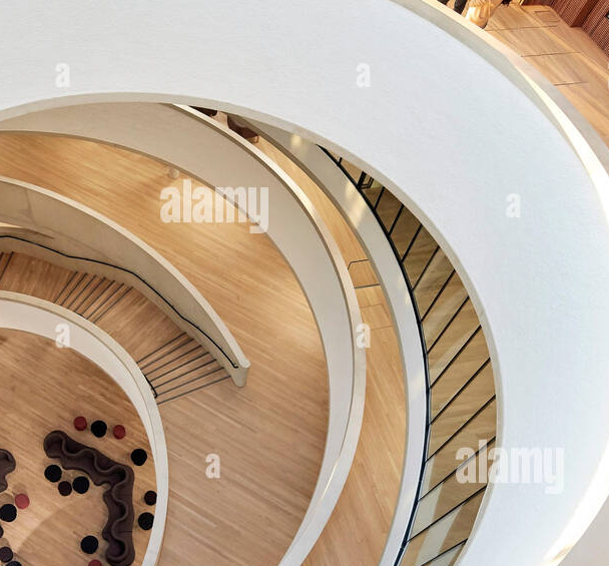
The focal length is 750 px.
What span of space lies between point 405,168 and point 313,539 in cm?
384

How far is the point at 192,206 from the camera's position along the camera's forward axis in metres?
12.2

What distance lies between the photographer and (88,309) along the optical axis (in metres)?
12.4

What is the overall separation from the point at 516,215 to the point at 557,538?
2686 millimetres

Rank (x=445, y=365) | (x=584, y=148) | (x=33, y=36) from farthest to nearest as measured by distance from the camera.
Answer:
1. (x=445, y=365)
2. (x=33, y=36)
3. (x=584, y=148)

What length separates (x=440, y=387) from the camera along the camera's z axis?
27.5ft

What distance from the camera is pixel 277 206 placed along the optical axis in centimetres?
1073

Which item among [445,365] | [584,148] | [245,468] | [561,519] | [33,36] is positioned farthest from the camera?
[245,468]

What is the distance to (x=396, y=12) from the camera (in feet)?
21.3

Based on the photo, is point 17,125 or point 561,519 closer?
point 561,519

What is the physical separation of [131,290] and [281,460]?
13.2ft

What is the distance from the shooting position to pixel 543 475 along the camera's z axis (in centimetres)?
516

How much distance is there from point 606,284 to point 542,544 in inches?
68.6

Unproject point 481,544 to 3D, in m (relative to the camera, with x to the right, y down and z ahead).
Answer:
(1.20, 1.80, 5.49)

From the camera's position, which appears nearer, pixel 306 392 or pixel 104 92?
pixel 104 92

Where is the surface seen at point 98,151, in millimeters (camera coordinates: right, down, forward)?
(-3438, -2191, 12132)

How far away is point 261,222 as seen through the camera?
11.0 meters

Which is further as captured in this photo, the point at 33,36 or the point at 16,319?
the point at 16,319

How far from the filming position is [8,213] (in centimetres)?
1118

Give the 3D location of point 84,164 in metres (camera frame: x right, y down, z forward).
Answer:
(-3.59, -1.93, 11.86)

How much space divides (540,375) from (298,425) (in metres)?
5.36

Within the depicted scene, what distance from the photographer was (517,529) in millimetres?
5063

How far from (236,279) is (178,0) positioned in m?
5.42
